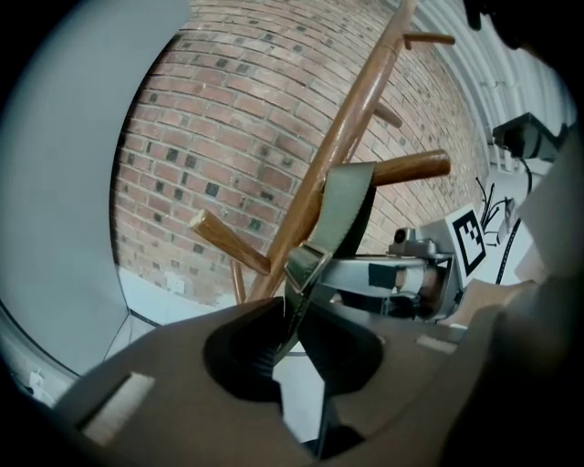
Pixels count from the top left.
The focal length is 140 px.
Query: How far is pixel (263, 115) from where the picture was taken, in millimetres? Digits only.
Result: 339
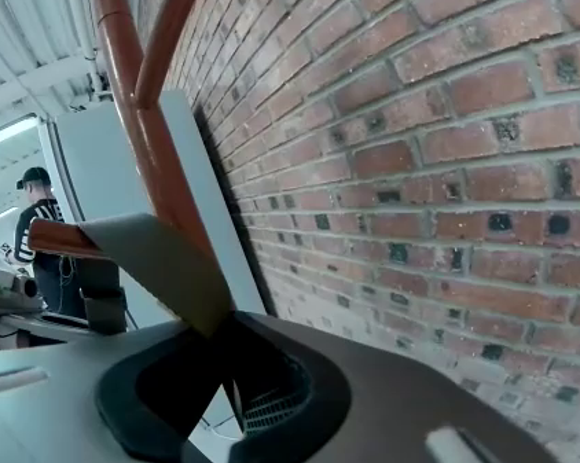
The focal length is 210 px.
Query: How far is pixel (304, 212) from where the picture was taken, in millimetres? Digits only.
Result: 545
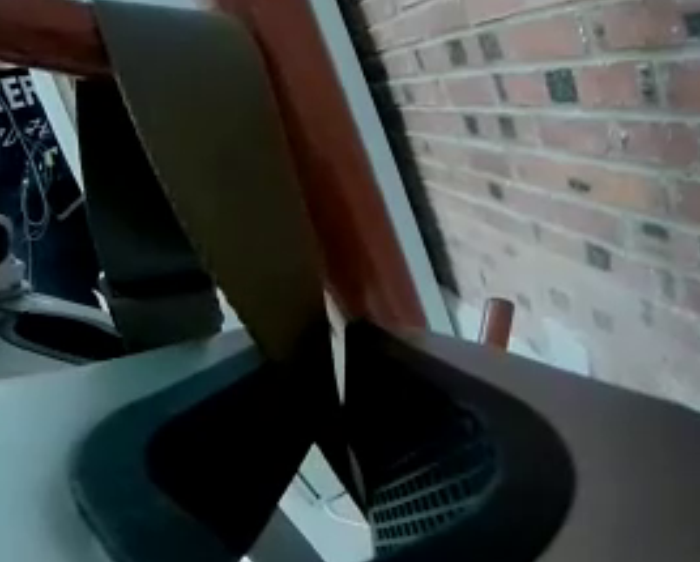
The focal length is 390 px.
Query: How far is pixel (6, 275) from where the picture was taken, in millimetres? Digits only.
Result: 144
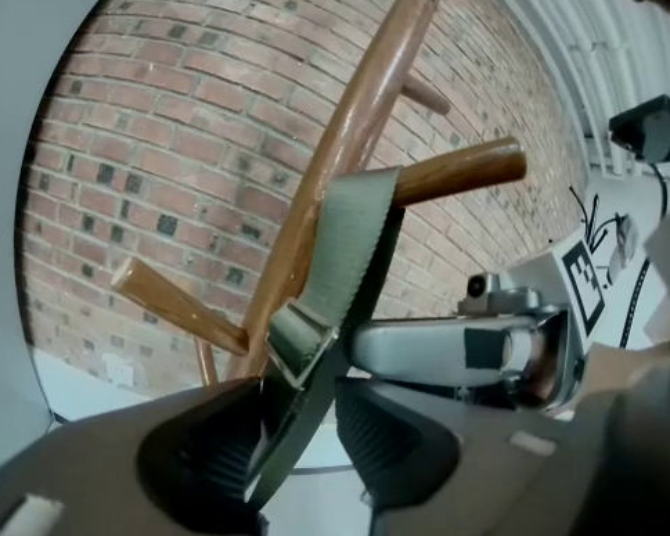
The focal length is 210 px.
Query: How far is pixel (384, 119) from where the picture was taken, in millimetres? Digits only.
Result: 117
